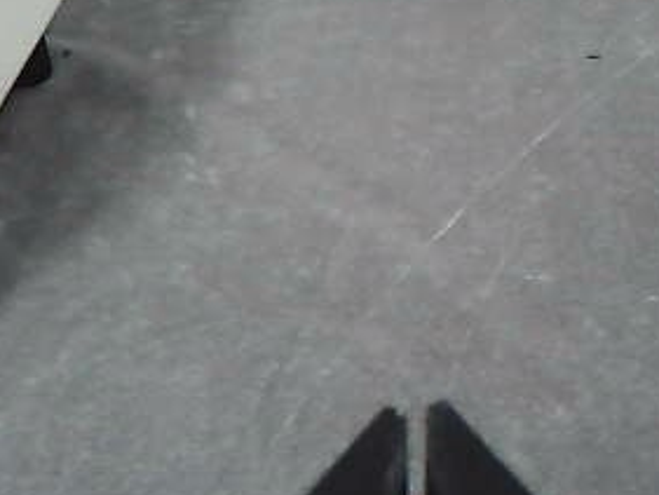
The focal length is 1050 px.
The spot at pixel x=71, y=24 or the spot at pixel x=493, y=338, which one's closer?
the spot at pixel x=493, y=338
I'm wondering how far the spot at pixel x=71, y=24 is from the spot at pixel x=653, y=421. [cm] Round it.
34 cm
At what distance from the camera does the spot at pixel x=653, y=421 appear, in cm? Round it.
28 cm
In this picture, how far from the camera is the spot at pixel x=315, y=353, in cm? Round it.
31 cm
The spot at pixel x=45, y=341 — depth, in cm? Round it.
32 cm
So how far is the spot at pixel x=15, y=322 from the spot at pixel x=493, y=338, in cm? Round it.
14 cm
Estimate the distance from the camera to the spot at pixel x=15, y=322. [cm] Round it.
33 cm
